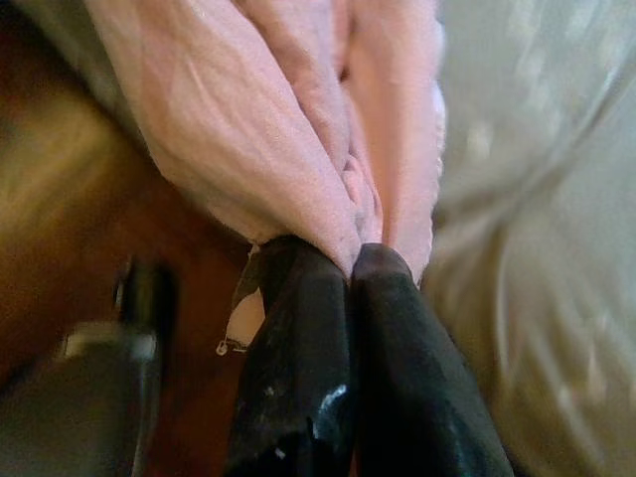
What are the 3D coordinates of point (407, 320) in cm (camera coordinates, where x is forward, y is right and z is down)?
(6.0, 1.4, 1.3)

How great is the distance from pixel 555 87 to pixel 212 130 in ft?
1.099

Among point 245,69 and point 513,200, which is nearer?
point 245,69

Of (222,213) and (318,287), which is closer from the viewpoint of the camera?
(318,287)

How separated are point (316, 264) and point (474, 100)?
270 millimetres

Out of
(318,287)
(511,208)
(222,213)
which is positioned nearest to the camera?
(318,287)

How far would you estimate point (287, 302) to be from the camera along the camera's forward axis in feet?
0.206

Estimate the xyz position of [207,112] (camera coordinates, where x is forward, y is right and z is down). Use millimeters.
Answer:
(79, -21, -24)

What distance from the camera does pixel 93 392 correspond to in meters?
0.064

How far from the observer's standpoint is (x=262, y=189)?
0.077 m

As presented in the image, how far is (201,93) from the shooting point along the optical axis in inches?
3.09

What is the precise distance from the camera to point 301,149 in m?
0.078

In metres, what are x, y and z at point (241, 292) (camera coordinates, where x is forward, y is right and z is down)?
(0.095, -0.017, 0.014)

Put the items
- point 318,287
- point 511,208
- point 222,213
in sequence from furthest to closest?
point 511,208 > point 222,213 > point 318,287

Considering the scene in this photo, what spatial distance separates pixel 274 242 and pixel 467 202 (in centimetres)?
23.7

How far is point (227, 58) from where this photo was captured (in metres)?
0.077

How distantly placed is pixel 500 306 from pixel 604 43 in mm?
250

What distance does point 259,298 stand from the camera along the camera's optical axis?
0.082 m

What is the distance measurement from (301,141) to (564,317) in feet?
1.054

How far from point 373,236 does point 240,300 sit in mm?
36

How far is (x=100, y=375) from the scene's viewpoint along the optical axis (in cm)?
6.8

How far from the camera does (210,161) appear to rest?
0.080m
